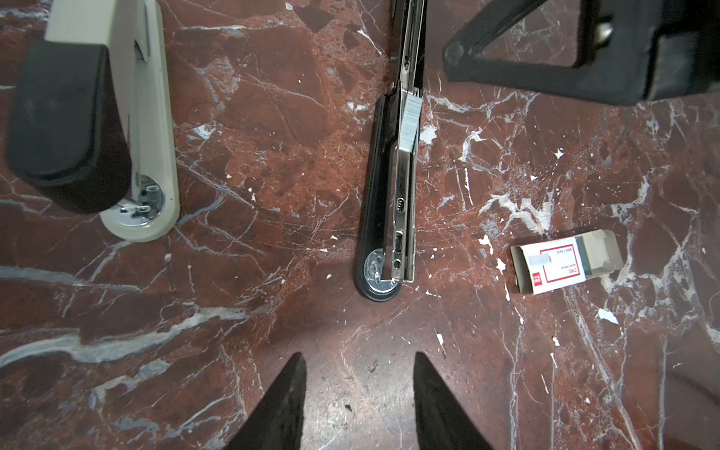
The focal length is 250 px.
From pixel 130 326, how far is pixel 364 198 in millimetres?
160

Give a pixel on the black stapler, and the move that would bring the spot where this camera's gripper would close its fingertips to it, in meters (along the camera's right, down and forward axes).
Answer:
[374,195], offset (0.012, -0.071, 0.093)

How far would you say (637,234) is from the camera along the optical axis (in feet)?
0.924

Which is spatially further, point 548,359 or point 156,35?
point 548,359

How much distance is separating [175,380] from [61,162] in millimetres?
116

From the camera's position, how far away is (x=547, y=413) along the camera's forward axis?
8.24 inches

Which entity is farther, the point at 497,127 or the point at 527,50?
the point at 527,50

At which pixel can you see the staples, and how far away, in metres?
(411, 125), 0.180 metres

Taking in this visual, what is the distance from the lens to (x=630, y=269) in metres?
0.269

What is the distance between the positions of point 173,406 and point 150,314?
50 millimetres

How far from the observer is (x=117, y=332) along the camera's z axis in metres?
0.139

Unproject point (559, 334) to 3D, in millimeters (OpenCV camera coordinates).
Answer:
(181, 93, 227)

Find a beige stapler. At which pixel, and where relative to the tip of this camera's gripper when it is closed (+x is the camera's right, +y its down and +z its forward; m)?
[98, 116], offset (-0.102, -0.090, 0.005)

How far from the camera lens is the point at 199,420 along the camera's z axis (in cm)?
14.3

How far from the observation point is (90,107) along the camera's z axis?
98 millimetres

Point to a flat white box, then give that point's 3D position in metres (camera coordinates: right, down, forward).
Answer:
(564,264), at (0.186, 0.035, 0.228)

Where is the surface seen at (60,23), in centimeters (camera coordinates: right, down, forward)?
(-13.2, -8.3, 11.2)

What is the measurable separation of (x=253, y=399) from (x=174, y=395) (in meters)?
0.042

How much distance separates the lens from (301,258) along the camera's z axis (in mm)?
174

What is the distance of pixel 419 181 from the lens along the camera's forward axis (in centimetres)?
21.2
